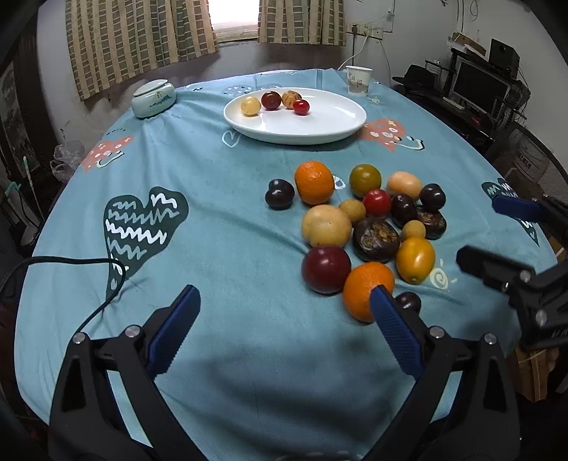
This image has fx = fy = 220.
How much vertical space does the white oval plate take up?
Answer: 3.2 cm
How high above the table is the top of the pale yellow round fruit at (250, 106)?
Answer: 3.3 cm
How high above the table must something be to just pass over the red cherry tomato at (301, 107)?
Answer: 2.5 cm
